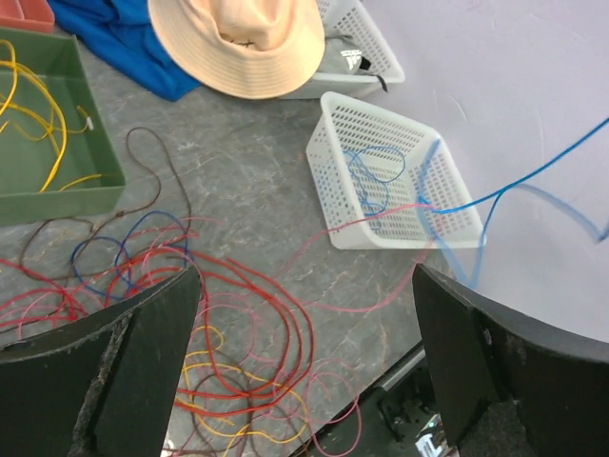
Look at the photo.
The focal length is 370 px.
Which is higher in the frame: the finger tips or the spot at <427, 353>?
the finger tips

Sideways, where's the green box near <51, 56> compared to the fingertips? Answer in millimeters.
280 mm left

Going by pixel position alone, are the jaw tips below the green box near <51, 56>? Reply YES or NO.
YES

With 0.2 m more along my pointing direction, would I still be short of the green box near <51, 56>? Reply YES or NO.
YES

